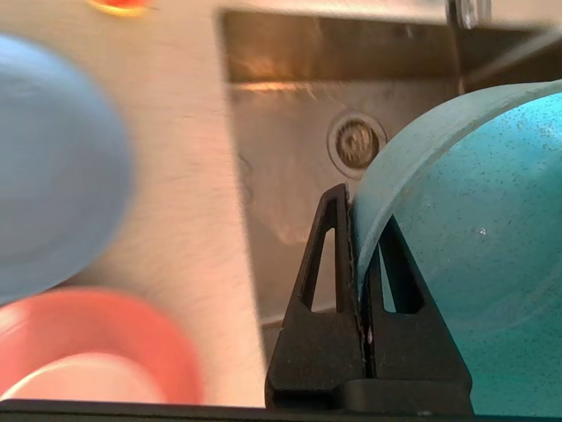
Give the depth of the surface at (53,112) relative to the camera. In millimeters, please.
313 millimeters
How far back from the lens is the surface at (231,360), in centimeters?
36.4 centimeters
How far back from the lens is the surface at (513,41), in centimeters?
54.1 centimeters
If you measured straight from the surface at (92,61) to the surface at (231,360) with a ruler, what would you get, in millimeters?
287 millimeters
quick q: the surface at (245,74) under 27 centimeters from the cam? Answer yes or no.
no
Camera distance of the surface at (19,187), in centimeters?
30.9 centimeters
